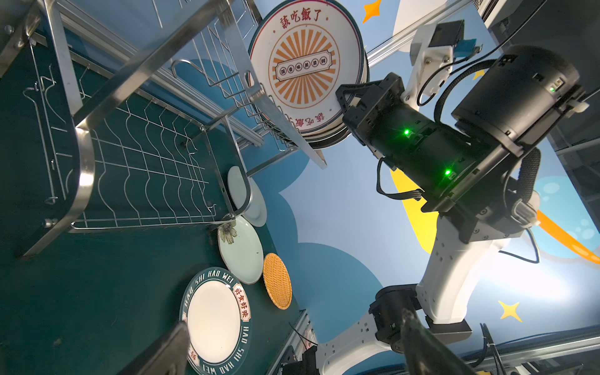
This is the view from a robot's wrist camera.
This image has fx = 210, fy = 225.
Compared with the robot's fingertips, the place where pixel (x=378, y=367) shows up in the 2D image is lower.
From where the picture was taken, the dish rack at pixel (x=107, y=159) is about 35.5 cm away.
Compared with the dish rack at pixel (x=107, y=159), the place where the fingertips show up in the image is lower.
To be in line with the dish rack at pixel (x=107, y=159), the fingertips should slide 32.0 cm to the left.
